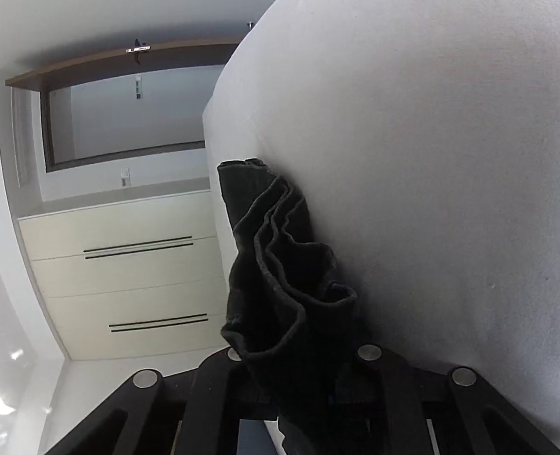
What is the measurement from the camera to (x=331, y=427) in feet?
0.236

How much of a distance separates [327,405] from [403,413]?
23mm

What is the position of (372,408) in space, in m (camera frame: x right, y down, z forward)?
(0.023, 0.047, 0.066)

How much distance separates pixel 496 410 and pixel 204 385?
0.238 feet

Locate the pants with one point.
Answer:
(275, 260)

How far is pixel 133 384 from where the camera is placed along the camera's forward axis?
6.5 centimetres

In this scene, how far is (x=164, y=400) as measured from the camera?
6.4 cm

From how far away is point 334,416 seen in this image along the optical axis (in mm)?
70

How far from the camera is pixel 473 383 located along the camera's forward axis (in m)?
0.060

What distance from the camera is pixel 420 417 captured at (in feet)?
0.171

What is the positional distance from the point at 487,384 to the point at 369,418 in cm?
3.3

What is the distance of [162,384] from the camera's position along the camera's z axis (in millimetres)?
68

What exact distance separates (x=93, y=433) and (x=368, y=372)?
7.1 cm

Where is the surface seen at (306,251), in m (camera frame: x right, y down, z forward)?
(0.010, 0.009, 0.117)

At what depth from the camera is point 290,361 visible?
2.79 inches
